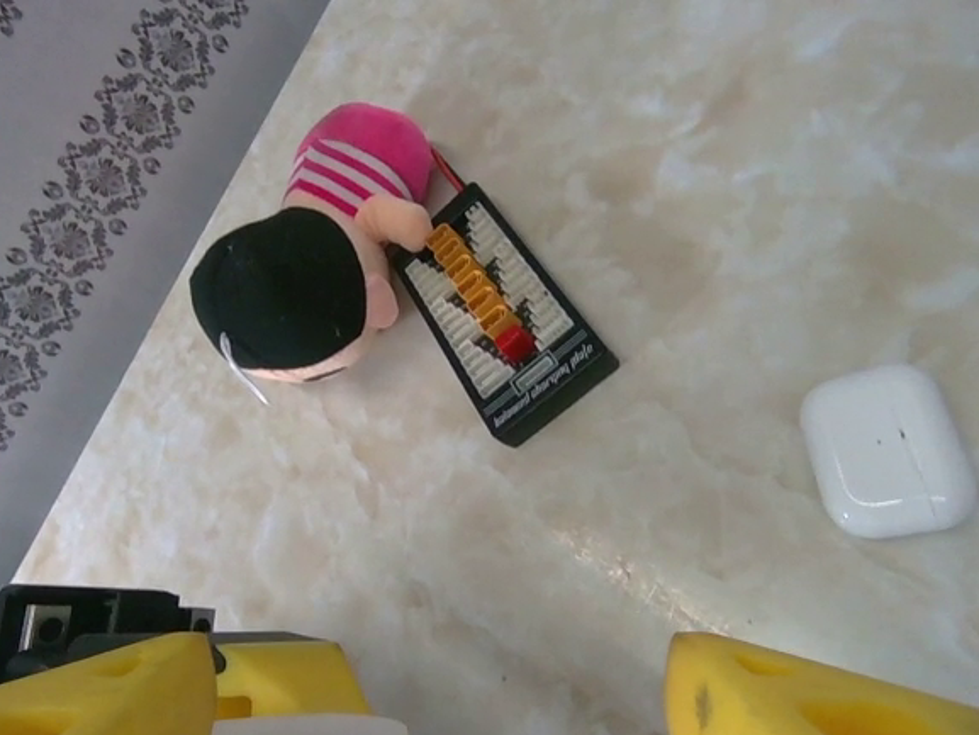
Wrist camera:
<question>If the white pebble-shaped charging case @ x=895, y=474 were pushed a little toward the right edge of the frame, would it get farther from the centre?</question>
<answer>yes</answer>
<question>Pulling the white pebble-shaped charging case @ x=895, y=474 to centre it in the picture: is the trailing edge its left or right side?</question>
<answer>right</answer>
<question>If this photo were rotated 90 degrees clockwise, would the plush doll end up nearer the bottom or top?</question>
<answer>top</answer>
